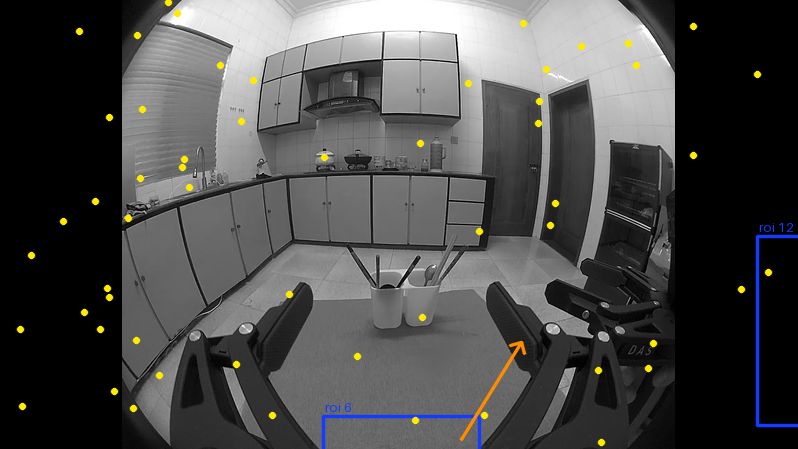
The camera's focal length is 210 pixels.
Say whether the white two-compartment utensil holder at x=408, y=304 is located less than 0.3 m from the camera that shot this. nope
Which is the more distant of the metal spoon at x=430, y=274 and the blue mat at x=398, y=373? I'd go with the metal spoon.
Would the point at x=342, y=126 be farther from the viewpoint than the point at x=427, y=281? yep
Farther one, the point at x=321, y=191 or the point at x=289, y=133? The point at x=289, y=133 lies farther out.
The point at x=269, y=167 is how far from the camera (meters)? Roughly 2.36 m from the viewpoint.
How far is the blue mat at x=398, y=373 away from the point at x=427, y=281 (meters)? ~0.22 m
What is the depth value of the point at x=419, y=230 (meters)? Maybe 2.12 m.
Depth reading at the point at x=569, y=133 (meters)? 1.87 m.
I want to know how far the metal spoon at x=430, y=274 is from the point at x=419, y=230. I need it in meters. It's about 1.64 m.
